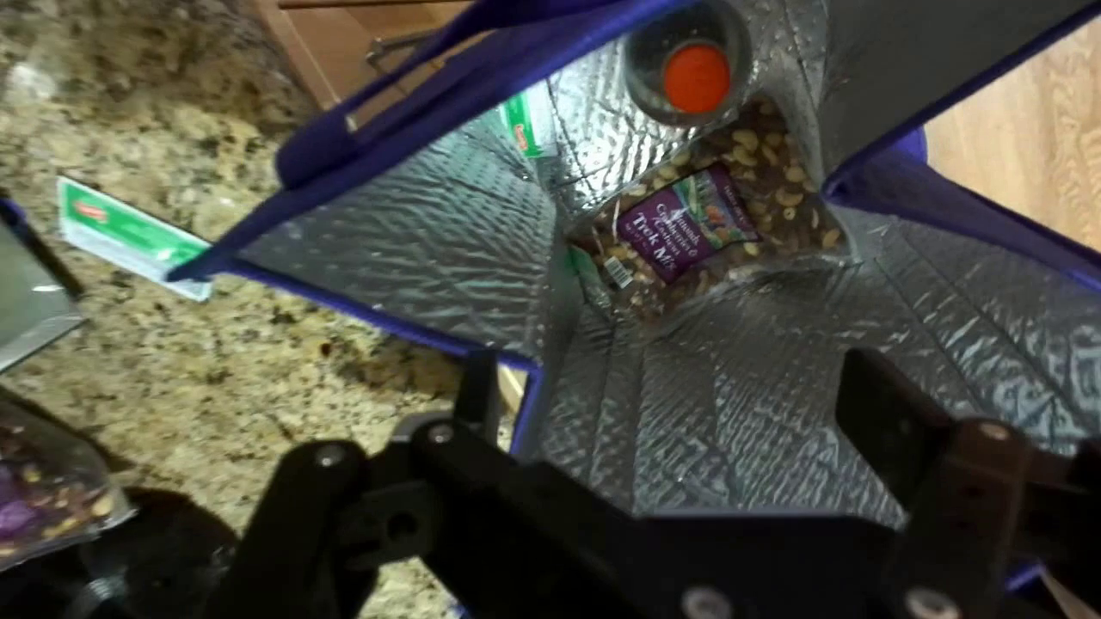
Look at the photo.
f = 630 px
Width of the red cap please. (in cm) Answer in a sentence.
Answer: That'd be about 5cm.
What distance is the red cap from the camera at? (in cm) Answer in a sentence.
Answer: It's 48cm away.
